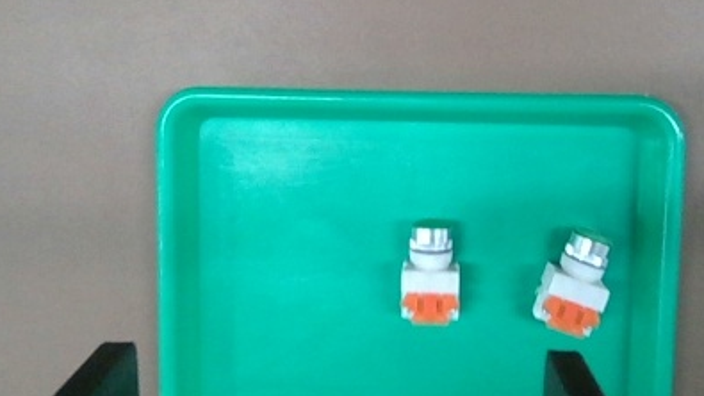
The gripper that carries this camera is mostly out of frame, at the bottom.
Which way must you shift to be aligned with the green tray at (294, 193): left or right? left
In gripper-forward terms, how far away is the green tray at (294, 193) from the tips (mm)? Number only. 310
